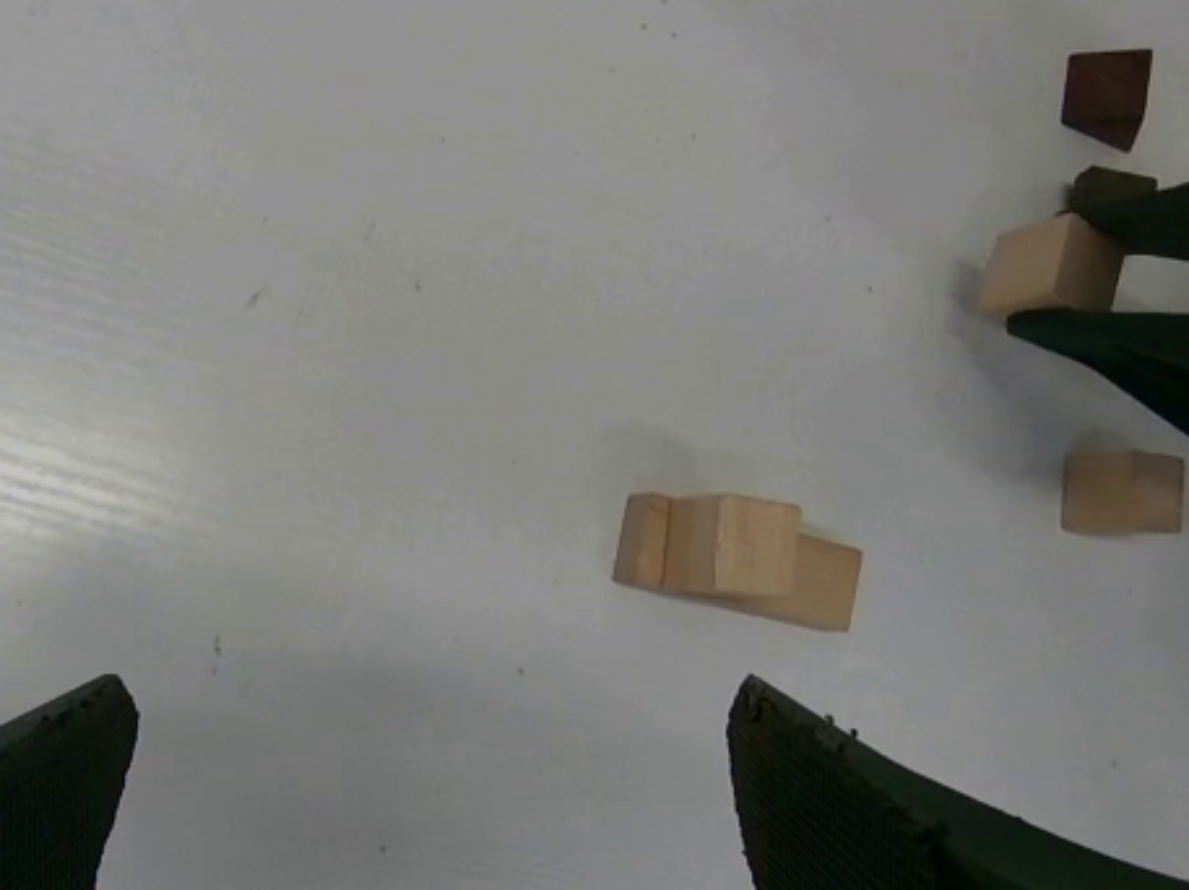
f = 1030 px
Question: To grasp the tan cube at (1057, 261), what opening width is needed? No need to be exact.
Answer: My estimate is 3 centimeters.

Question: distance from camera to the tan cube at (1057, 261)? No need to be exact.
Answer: 33 centimeters from the camera.

